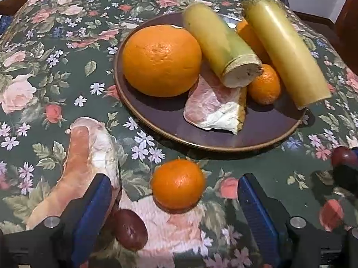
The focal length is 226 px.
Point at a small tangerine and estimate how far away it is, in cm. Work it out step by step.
Pixel: (178, 184)
Opposite edges: (152, 194), (205, 178)
Span in the image = √((205 − 152)² + (194 − 178)²) = 55 px
Real span ≈ 3.3 cm
Distance = focal length × real span ÷ span in the image = 226 × 3.3 ÷ 55 = 13.6 cm
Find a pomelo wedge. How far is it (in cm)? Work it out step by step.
Pixel: (213, 106)
Opposite edges: (191, 91), (244, 117)
Span in the image = √((244 − 191)² + (117 − 91)²) = 59 px
Real span ≈ 4.8 cm
Distance = focal length × real span ÷ span in the image = 226 × 4.8 ÷ 59 = 18.4 cm
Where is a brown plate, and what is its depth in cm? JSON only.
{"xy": [211, 138], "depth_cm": 16.7}
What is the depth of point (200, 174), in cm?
13.3
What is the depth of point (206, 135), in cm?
17.0
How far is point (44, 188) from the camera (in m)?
0.131
